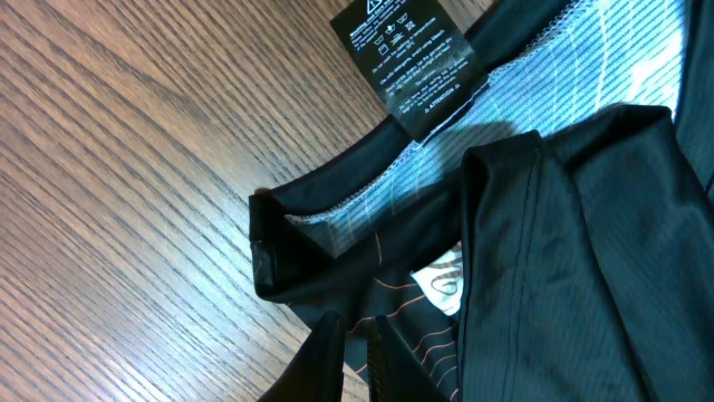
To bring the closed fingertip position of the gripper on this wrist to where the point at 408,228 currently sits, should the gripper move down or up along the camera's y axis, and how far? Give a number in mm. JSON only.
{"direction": "up", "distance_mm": 24}

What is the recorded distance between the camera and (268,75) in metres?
0.129

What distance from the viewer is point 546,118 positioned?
0.124m

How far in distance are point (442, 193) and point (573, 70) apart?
2.32 inches

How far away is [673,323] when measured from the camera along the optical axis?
0.138 meters

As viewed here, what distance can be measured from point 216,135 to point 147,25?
44 mm

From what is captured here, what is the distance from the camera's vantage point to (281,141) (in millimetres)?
135

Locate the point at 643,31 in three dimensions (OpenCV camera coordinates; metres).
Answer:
(0.091, -0.054, 0.114)

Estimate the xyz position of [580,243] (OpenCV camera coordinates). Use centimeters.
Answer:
(8.1, 1.5, 13.0)

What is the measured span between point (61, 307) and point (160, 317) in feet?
0.157

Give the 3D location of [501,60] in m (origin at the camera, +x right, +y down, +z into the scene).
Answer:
(0.048, -0.047, 0.120)

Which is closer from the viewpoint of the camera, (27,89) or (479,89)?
(479,89)

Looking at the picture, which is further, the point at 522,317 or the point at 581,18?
the point at 522,317

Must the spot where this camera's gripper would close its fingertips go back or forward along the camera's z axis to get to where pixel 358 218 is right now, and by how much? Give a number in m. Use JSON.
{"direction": "forward", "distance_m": 0.045}

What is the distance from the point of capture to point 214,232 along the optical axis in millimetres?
148

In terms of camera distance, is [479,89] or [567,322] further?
[567,322]

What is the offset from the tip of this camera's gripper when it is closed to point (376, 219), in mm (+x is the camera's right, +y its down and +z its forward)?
(8, -27, 44)

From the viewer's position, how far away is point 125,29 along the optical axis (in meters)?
0.128

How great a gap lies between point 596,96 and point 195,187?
0.149 meters

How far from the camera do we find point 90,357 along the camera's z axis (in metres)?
0.173

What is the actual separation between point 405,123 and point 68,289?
0.167 m

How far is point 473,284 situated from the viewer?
136 millimetres

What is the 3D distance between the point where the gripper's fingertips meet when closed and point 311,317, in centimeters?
6.1

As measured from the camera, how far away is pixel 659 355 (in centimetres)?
14.3

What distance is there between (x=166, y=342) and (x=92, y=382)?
5.1 centimetres
